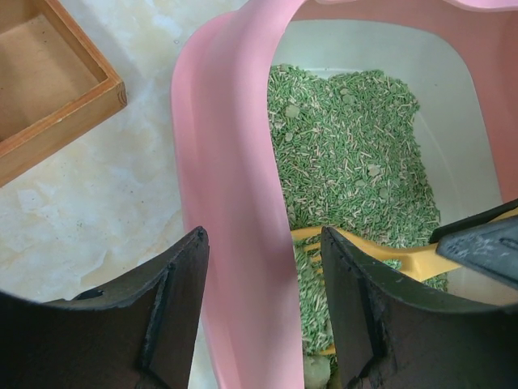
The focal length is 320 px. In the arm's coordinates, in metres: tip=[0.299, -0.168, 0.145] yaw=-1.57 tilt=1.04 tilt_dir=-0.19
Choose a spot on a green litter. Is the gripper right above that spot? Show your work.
Green litter: at (348, 156)
Spot straight below the gripper: (265, 235)
Error right in the picture: about 0.107 m
Error up in the picture: about 0.071 m
Picture right, in the arm's axes = (cos(yaw), sin(yaw)) = (cos(-1.57), sin(-1.57)) = (0.001, -1.000)
Picture up, in the arm's axes = (-sin(yaw), cos(yaw)) = (1.000, 0.001)
Move = error right * picture right + error up * picture up = 0.107 * (0.001, -1.000) + 0.071 * (1.000, 0.001) = (0.071, -0.107) m
New position = tip + move = (0.299, -0.168) + (0.071, -0.107) = (0.370, -0.275) m
Distance to move = sqrt(0.071^2 + (-0.107)^2) = 0.128 m
Lined up (within 0.02 m)? 0.128 >= 0.02, so no
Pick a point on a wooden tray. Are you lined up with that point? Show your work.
Wooden tray: at (60, 88)
Spot straight below the gripper: (265, 235)
Error right in the picture: about -0.126 m
Error up in the picture: about 0.110 m
Picture right, in the arm's axes = (cos(yaw), sin(yaw)) = (cos(-1.57), sin(-1.57)) = (0.001, -1.000)
Picture up, in the arm's axes = (-sin(yaw), cos(yaw)) = (1.000, 0.001)
Move = error right * picture right + error up * picture up = -0.126 * (0.001, -1.000) + 0.110 * (1.000, 0.001) = (0.110, 0.126) m
New position = tip + move = (0.299, -0.168) + (0.110, 0.126) = (0.409, -0.042) m
Distance to move = sqrt(0.110^2 + 0.126^2) = 0.167 m
Lined up (within 0.02 m)? 0.167 >= 0.02, so no
